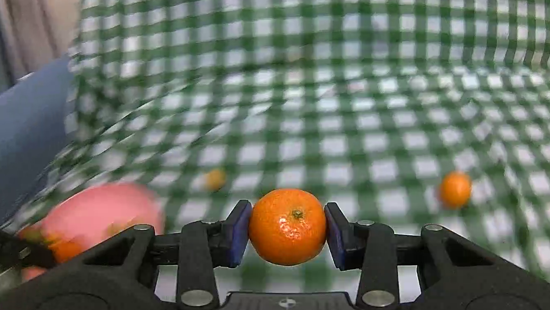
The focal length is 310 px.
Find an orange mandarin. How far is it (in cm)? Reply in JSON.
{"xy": [287, 225], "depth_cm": 12.1}
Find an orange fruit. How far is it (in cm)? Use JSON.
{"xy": [455, 189], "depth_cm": 31.3}
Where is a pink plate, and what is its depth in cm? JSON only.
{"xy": [103, 211], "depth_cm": 36.5}
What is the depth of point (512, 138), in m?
0.40
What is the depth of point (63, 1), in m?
0.83
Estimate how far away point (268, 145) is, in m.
0.47
